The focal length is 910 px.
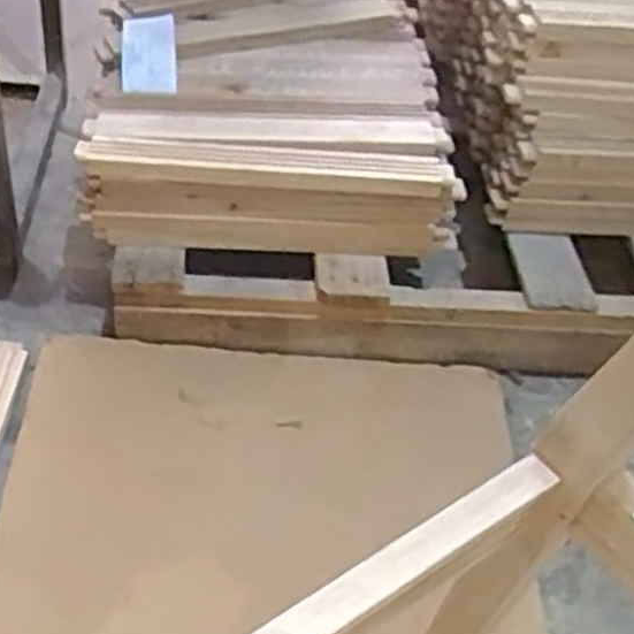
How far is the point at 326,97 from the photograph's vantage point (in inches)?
51.02

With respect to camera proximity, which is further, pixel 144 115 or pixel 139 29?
pixel 139 29

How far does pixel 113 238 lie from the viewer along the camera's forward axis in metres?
1.207

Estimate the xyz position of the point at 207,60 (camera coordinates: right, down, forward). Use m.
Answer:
(-0.165, -0.375, 1.385)

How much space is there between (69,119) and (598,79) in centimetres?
92.9

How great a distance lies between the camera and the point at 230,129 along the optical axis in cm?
120.4

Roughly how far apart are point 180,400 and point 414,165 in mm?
417

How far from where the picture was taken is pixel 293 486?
1.073m

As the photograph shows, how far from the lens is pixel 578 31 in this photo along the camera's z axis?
1.296 meters

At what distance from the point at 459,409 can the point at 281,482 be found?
26.6 cm

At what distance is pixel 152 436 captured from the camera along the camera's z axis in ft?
3.663

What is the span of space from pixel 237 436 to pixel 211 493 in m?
0.080

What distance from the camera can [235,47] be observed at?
1415 millimetres

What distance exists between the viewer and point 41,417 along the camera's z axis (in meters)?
1.122

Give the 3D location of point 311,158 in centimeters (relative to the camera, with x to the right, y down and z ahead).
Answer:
(-1.0, -19.6, 117.5)

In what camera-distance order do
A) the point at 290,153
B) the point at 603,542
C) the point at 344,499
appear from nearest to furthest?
1. the point at 603,542
2. the point at 344,499
3. the point at 290,153

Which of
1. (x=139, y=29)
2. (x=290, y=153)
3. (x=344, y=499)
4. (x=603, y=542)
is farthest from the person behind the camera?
(x=139, y=29)

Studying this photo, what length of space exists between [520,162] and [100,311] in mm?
598

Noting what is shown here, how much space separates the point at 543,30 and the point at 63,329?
752 millimetres

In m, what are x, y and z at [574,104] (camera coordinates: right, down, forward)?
(0.334, -0.275, 1.274)

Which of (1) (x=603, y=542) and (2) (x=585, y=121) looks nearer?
(1) (x=603, y=542)

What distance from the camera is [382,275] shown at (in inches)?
48.90

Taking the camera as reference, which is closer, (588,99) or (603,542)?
(603,542)
